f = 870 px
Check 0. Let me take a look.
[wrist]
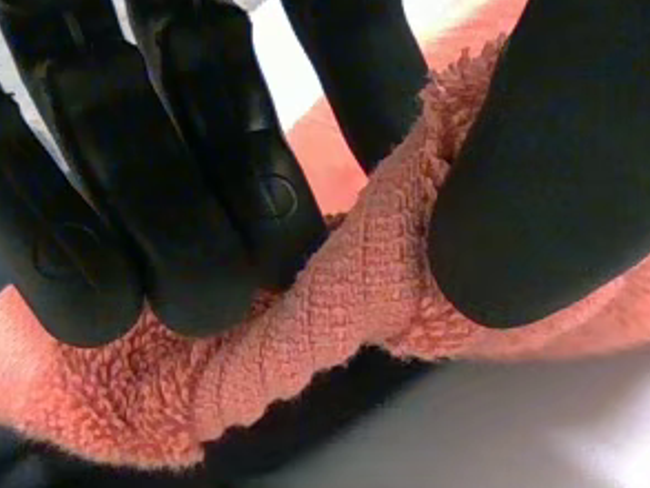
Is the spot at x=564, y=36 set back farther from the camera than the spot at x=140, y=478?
No
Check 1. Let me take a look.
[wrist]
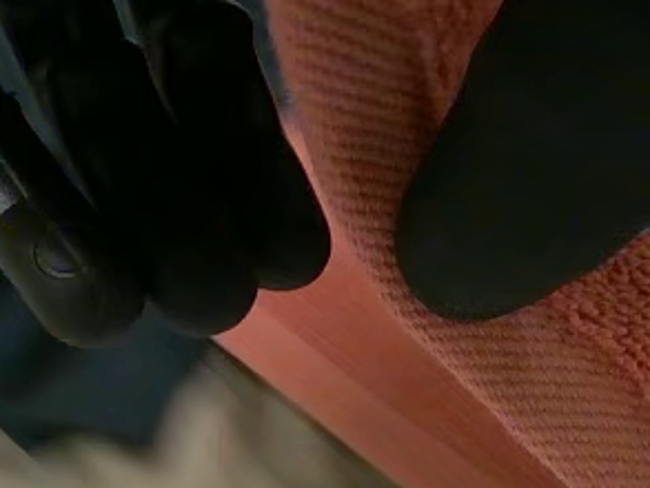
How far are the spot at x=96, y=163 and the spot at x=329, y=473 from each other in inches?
5.8
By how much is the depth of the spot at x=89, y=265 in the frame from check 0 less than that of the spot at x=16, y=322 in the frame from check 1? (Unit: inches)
6.8
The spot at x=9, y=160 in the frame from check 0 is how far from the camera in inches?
4.4
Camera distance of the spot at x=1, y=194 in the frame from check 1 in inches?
4.4
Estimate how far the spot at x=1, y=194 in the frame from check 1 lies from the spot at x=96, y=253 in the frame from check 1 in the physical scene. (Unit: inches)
0.6
